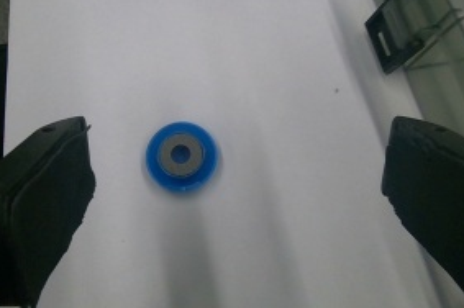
**Please work out how wide the blue disc at (182,148) is. Round it.**
3 centimeters

**Depth of the blue disc at (182,148) from the viewer? Round it.**
15 centimeters

